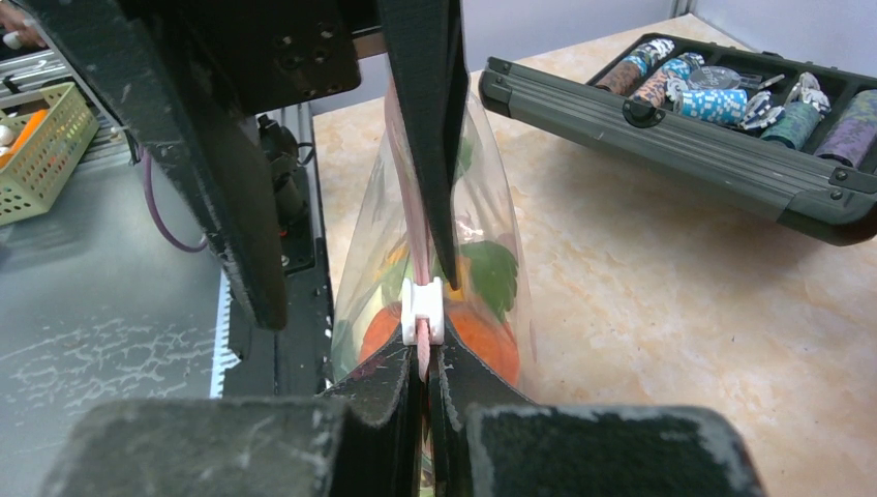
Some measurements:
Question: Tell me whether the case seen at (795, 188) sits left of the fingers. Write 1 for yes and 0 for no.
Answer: 0

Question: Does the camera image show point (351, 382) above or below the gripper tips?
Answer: below

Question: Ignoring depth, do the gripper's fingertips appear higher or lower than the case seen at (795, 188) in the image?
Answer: lower

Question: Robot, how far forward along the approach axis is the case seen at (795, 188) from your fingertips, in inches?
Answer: 5.5

